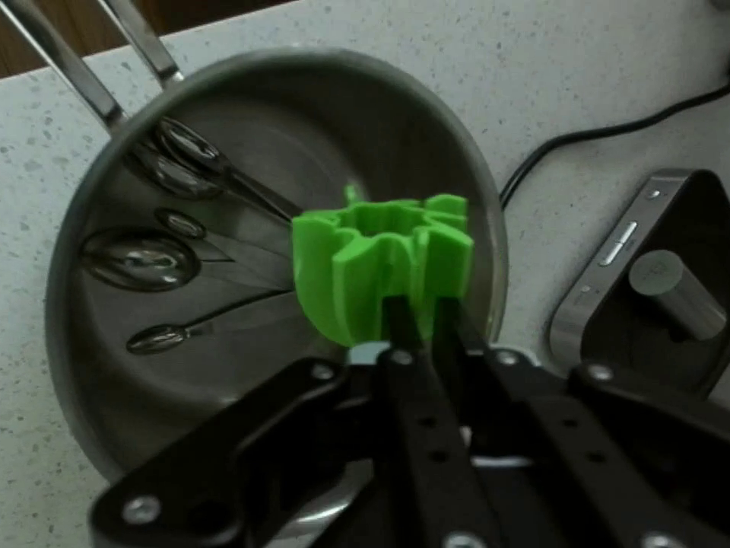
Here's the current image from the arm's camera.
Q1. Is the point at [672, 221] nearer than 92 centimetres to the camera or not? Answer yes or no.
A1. Yes.

